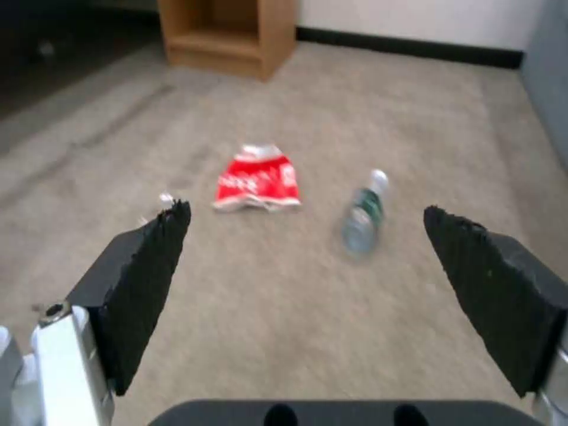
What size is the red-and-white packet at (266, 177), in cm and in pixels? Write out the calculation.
Real span ≈ 15.1 cm
Endpoints: (219, 178), (295, 177)
Span in pixels = √((295 - 219)² + (178 - 177)²) = 76 px
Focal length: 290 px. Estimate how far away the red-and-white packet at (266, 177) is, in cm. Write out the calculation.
Distance from the camera = focal length · real span / span in pixels = 290 · 15.1 / 76 = 57.6 cm
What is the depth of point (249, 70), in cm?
97.9
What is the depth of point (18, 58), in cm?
111.9
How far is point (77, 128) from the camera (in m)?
0.768
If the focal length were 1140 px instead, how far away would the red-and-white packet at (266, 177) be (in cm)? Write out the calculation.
Distance from the camera = focal length · real span / span in pixels = 1140 · 15.1 / 76 = 226.5 cm
